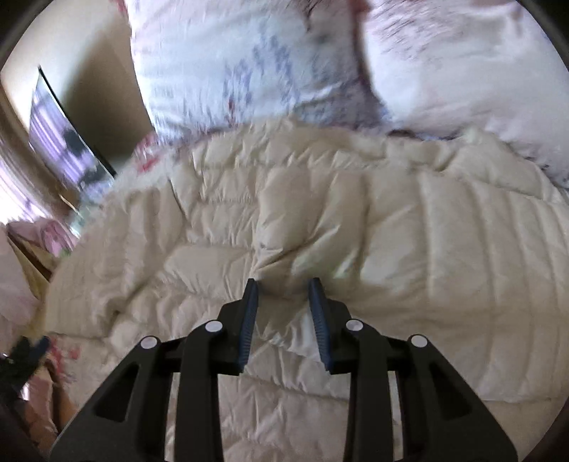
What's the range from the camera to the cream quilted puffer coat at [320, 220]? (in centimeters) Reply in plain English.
The z-distance from the camera to the cream quilted puffer coat at [320, 220] is 12.4 centimeters.

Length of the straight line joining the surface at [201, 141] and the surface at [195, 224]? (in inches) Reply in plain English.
Measured in 3D, the distance from the surface at [201, 141] to the surface at [195, 224] is 7.5 inches.

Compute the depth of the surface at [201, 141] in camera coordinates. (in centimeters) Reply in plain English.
Looking through the camera, the surface at [201, 141] is about 31.1 centimeters away.

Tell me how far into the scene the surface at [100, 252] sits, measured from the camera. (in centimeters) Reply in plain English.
In this image, the depth of the surface at [100, 252] is roughly 20.4 centimeters.

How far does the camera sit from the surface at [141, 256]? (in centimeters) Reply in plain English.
The surface at [141, 256] lies at roughly 18.1 centimeters from the camera.

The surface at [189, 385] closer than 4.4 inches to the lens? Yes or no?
yes

